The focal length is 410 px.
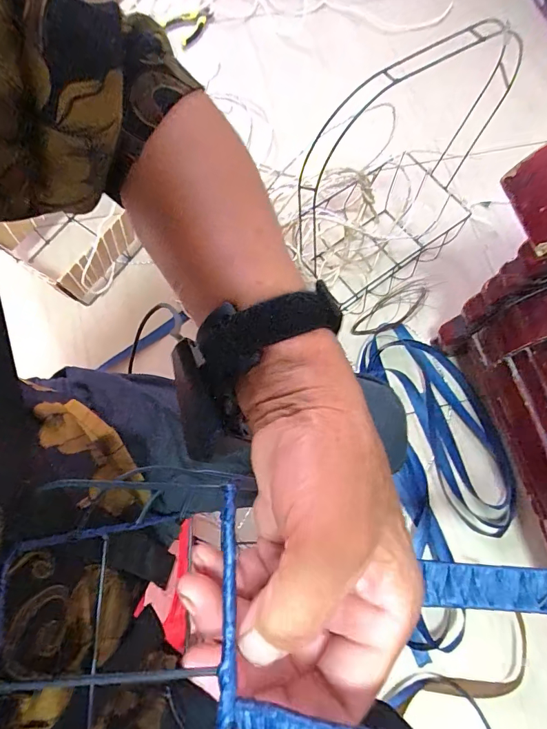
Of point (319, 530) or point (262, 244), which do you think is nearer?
point (319, 530)

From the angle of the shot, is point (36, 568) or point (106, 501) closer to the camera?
point (36, 568)

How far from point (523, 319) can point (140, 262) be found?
75.6 cm

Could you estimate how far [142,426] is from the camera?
14.10 inches

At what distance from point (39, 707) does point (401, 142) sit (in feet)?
3.134

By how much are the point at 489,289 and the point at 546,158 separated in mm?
207

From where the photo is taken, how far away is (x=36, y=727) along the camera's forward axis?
0.680 ft

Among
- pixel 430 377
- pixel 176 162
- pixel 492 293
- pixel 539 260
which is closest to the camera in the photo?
pixel 176 162

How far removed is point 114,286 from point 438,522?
82.0 centimetres

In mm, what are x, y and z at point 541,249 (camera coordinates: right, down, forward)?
(291, -125, 443)

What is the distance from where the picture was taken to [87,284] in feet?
2.707

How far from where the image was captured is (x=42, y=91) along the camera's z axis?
6.82 inches

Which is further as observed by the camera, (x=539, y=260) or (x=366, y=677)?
(x=539, y=260)

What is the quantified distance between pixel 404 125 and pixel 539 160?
42.7 centimetres

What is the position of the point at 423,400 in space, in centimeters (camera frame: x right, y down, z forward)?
(31.0, 7.5, 84.6)

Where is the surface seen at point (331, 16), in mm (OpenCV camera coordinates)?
(153, -913, 1072)

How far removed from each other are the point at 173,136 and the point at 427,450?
0.757 metres

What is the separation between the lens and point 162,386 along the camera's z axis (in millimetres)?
381

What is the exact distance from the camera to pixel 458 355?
0.827 m

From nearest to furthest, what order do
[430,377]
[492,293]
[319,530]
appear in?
[319,530]
[492,293]
[430,377]

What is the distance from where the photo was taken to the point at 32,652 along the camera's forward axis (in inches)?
8.53

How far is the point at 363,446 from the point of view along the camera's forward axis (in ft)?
0.519

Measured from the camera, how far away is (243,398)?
19.6cm
